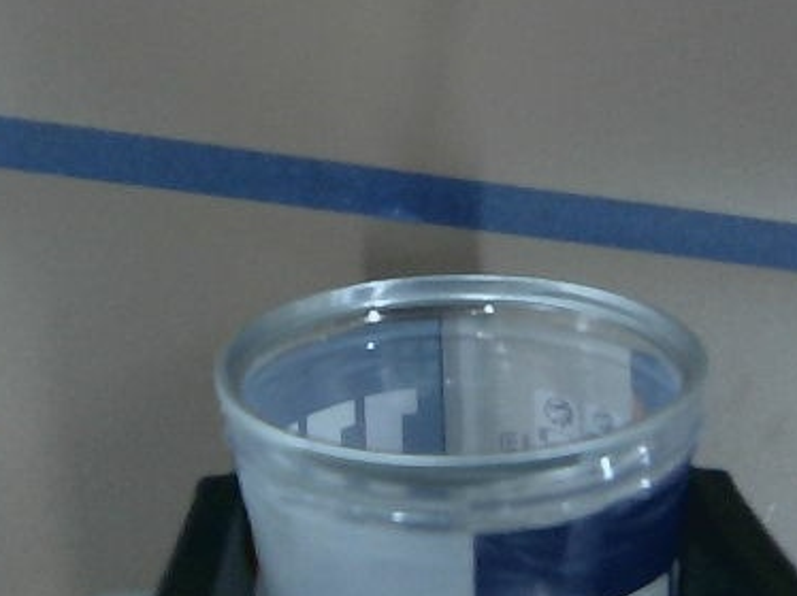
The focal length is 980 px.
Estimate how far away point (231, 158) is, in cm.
19.2
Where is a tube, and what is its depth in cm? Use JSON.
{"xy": [463, 388], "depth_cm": 18.1}
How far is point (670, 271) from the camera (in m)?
0.202
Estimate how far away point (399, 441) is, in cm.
18.0
